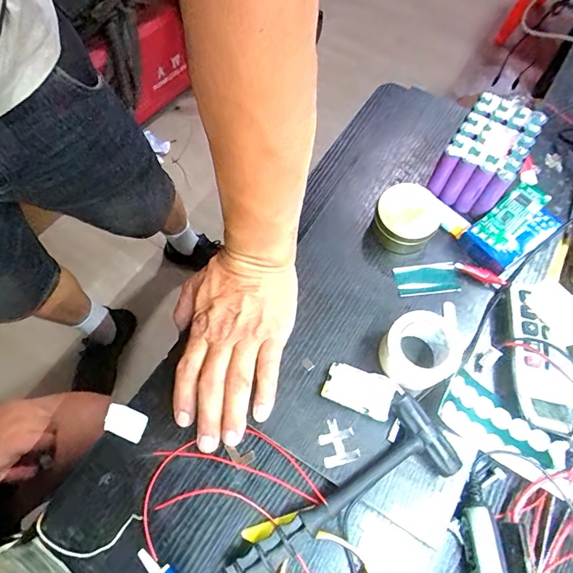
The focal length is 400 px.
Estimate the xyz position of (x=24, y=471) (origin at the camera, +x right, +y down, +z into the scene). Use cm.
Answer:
(-35.7, 25.2, 55.1)

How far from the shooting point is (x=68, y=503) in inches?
13.37

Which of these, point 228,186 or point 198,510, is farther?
point 198,510

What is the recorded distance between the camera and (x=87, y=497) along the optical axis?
1.127 ft

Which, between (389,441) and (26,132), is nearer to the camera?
(389,441)

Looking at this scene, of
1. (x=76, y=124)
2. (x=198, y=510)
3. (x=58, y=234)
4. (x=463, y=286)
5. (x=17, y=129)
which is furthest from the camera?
(x=58, y=234)

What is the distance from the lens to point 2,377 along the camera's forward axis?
3.500 ft

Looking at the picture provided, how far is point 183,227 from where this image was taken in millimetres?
1048

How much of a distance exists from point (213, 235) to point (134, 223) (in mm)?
684

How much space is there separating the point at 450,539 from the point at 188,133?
1.361 metres

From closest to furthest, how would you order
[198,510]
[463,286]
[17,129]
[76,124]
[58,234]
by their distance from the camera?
[198,510] → [463,286] → [17,129] → [76,124] → [58,234]

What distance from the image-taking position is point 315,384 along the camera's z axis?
1.221ft

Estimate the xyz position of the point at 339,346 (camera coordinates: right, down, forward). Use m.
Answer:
(0.051, 0.058, 0.391)

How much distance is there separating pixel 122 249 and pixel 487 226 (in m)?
1.100

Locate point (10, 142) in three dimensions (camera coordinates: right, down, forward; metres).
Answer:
(-0.329, -0.171, 0.482)

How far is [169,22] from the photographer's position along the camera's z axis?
4.409 ft

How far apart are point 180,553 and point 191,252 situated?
90.7cm

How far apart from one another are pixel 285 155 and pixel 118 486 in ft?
1.014

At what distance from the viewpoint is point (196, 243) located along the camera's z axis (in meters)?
1.148

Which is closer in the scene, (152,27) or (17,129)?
(17,129)

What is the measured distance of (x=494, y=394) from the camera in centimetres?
36.6

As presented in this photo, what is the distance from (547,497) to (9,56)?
649mm

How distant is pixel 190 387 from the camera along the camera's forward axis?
35.7 centimetres
